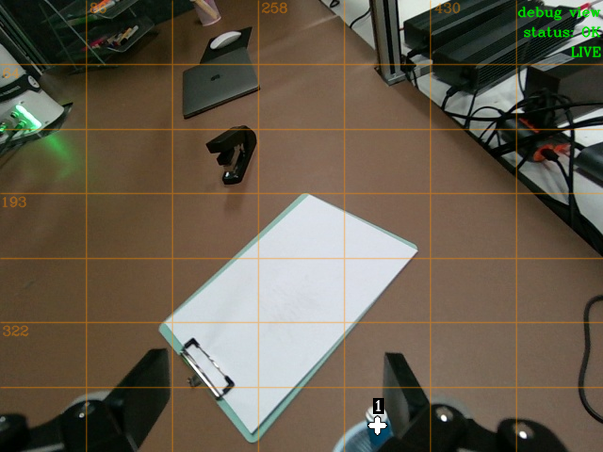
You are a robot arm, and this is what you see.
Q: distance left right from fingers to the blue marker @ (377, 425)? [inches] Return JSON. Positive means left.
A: {"left_in": -2.5}
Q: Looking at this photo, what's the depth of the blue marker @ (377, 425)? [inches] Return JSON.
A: {"answer_in": 10.2}
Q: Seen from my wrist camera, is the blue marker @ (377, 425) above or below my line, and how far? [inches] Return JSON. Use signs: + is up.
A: {"up_in": -3.7}
